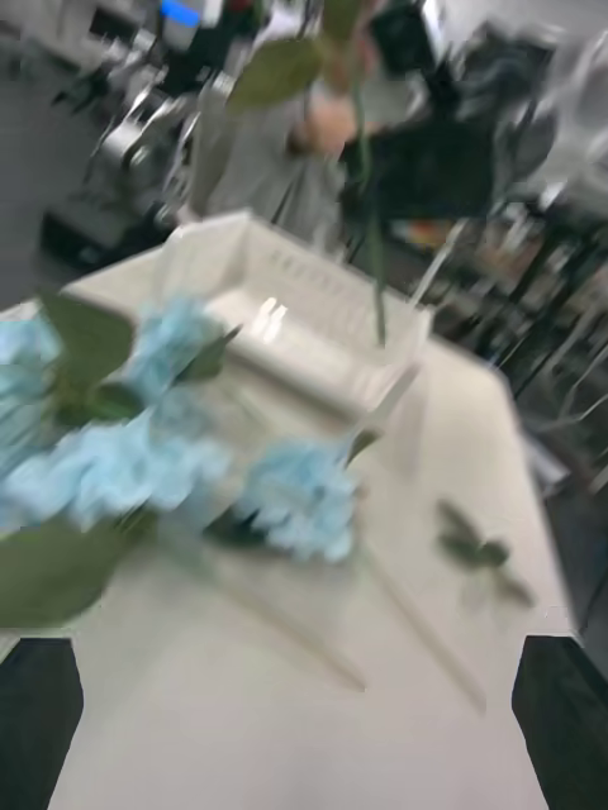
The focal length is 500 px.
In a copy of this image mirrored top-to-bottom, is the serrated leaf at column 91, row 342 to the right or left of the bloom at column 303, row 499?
Left
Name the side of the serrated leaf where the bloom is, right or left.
Right
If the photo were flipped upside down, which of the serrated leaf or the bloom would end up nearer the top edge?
The bloom
